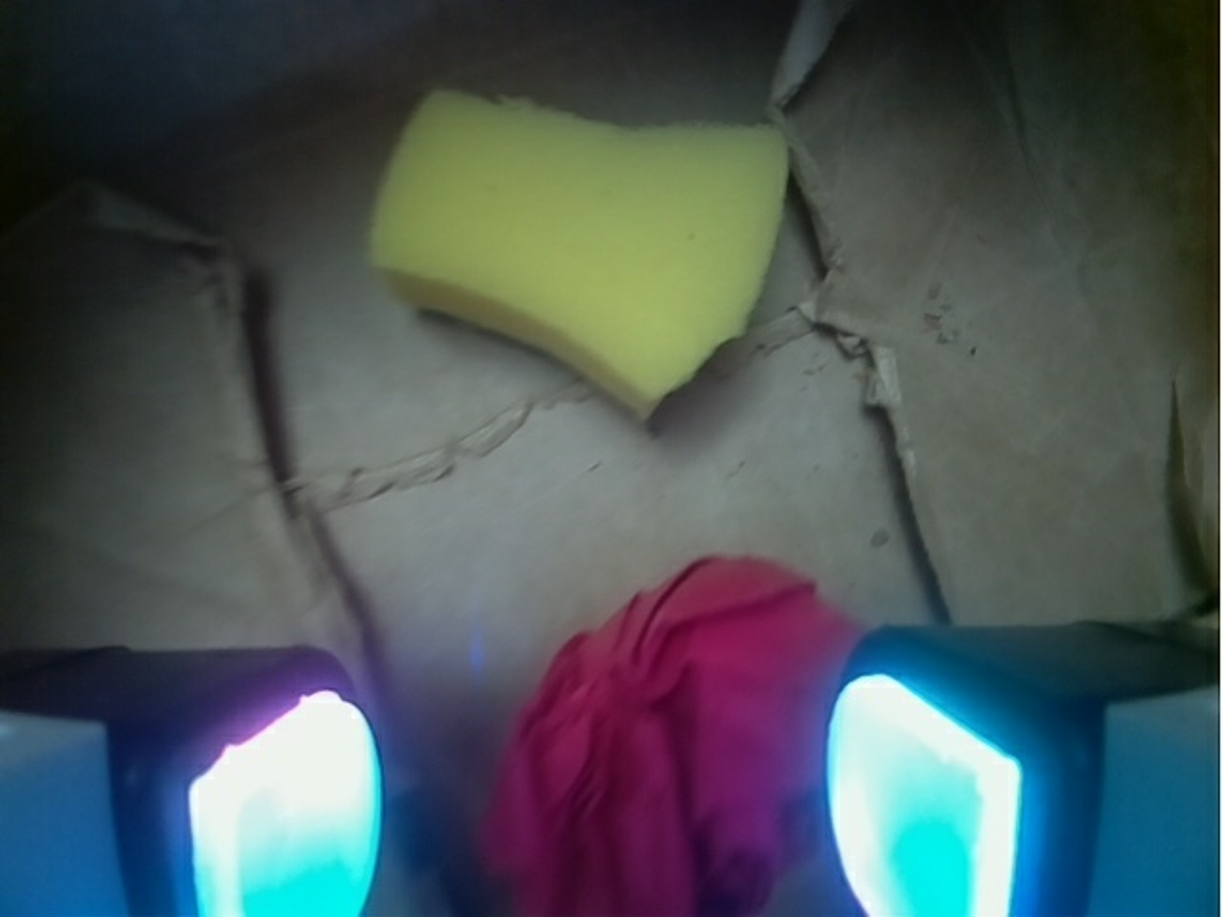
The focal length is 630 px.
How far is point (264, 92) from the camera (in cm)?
10.5
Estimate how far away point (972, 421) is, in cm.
11.5
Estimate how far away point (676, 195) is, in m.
0.09
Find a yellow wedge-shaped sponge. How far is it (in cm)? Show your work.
Location: (608, 247)
Opposite edges: (372, 234), (763, 277)
Apparent size = √((763 − 372)² + (277 − 234)²) = 393 px
Physical size ≈ 5.4 cm
Distance = focal length × physical size ÷ apparent size = 630 × 5.4 ÷ 393 = 8.7 cm
